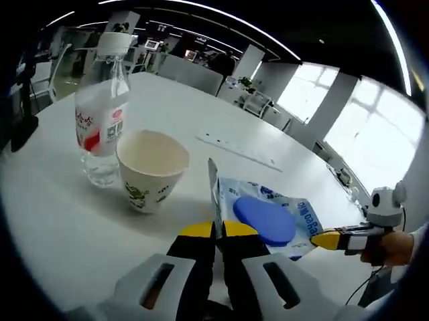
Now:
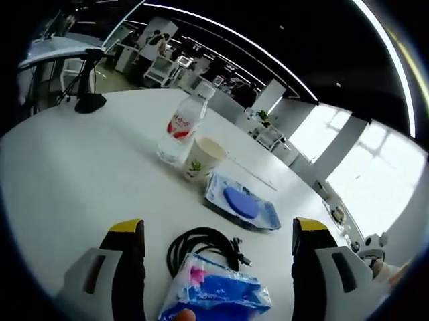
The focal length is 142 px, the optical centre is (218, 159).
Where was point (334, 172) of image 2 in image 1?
[330, 131]
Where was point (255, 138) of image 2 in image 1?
[242, 106]
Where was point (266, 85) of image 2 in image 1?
[243, 52]
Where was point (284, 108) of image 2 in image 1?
[266, 72]
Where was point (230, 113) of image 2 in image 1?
[209, 85]
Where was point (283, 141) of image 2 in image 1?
[271, 105]
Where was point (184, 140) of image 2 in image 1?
[103, 150]
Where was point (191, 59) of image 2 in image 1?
[159, 42]
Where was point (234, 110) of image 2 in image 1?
[214, 81]
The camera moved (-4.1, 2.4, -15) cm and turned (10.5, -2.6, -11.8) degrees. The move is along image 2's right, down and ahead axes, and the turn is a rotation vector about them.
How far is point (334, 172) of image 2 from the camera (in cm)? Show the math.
In image 1: (330, 131)
Lens distortion: too large to triangulate
Depth ≈ 213.9 cm
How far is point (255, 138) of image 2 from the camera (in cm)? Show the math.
In image 1: (242, 106)
Lens distortion: small
Without the rotation = (242, 106) rotated by (-10.5, 2.6, 11.8) degrees = (255, 140)
Shift in y = 140 - 138 = 2 px, too small to triangulate
Depth ≈ 325.8 cm
